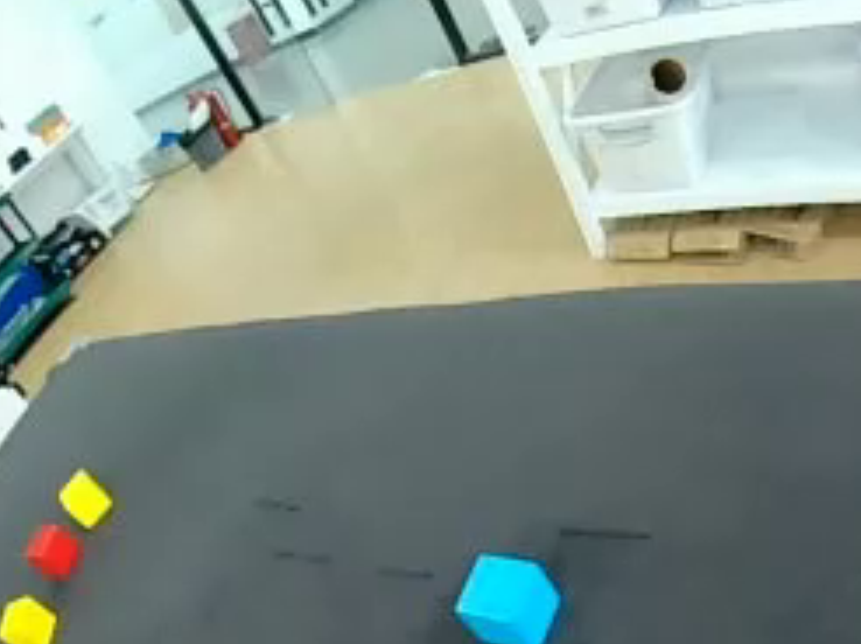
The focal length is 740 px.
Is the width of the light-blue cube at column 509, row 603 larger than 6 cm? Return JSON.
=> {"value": false}
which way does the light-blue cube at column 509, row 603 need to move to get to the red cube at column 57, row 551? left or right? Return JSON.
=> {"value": "left"}
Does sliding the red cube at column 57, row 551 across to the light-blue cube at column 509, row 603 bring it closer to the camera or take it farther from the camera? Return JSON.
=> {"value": "closer"}
